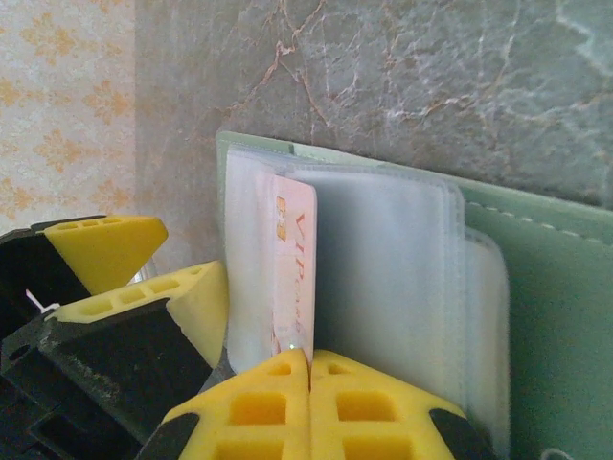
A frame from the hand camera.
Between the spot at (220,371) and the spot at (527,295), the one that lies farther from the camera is the spot at (220,371).
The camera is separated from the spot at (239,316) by 15.8 cm.
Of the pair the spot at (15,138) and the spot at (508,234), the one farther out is the spot at (15,138).
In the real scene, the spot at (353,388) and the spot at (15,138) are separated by 58.9 cm, point to point.
